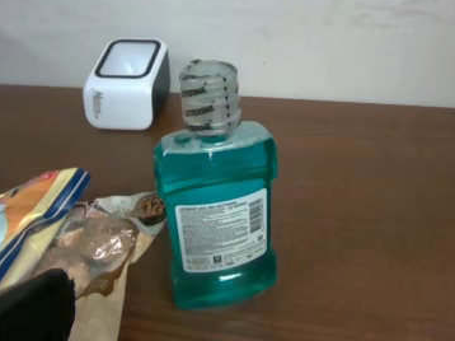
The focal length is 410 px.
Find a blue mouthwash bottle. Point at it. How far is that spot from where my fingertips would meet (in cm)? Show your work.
Where the fingertips would meet: pixel (268, 293), depth ~ 9.5 cm
Blue mouthwash bottle: pixel (215, 157), depth ~ 23.8 cm
Forward = object depth - fingertip depth = 23.8 - 9.5 = 14.3 cm
Right of the fingertips ~ -3.1 cm
Down from the fingertips ~ -2.6 cm
Straight-line distance = sqrt(forward**2 + right**2 + down**2) = sqrt(14.3**2 + (-3.1)**2 + (-2.6)**2) = 14.9 cm
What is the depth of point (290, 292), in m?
0.308
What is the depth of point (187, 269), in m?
0.271
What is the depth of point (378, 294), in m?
0.306
